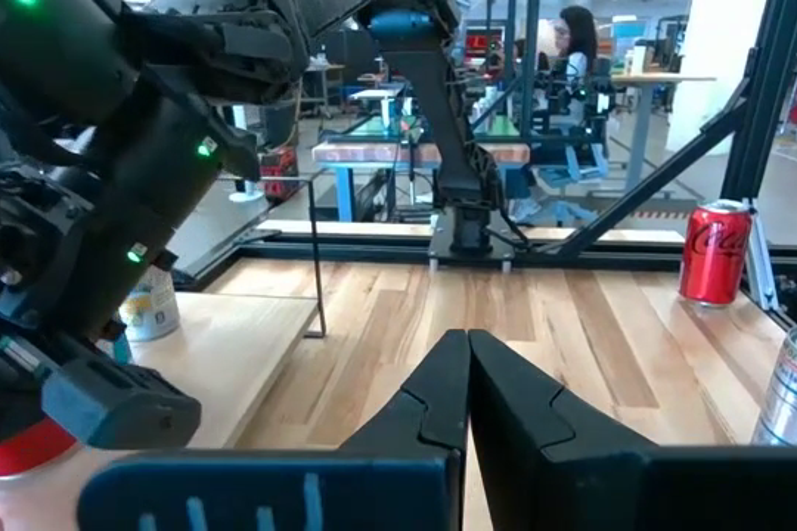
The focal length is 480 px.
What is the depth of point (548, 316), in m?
0.59
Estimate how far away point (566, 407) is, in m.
0.07
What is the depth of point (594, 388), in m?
0.46
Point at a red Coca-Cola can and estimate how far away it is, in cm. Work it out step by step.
Location: (722, 221)
Edge pixels: (704, 304), (725, 200)
Apparent span = sqrt((725 - 704)^2 + (304 - 200)^2) = 106 px
Physical span: about 12.9 cm
Depth = focal length * physical span / apparent span = 480 * 12.9 / 106 = 58.4 cm
